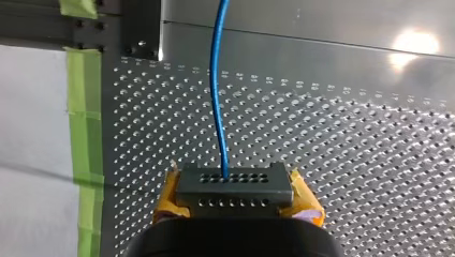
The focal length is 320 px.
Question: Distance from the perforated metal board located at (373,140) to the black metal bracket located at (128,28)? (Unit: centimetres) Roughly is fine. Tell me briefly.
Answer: Close to 36 centimeters.

